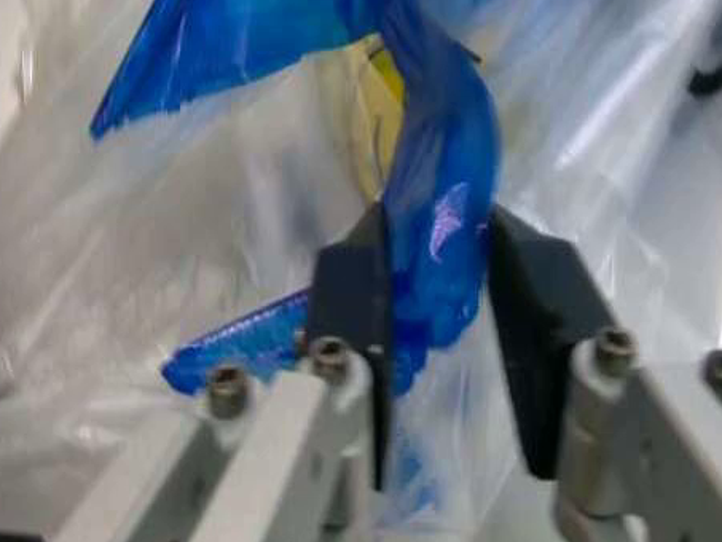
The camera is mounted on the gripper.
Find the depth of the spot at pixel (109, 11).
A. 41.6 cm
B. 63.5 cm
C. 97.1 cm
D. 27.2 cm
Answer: D
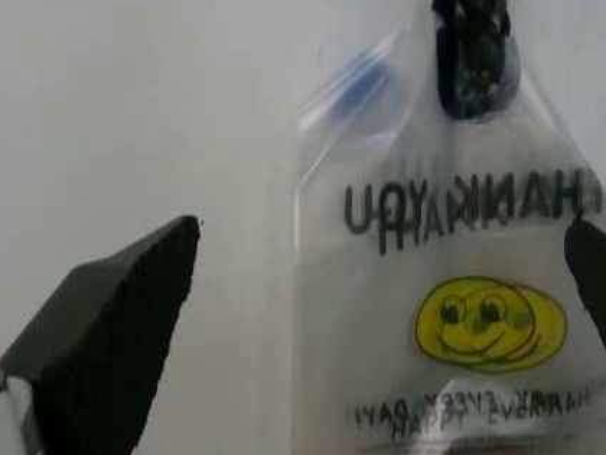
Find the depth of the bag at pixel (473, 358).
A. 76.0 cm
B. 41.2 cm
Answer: B
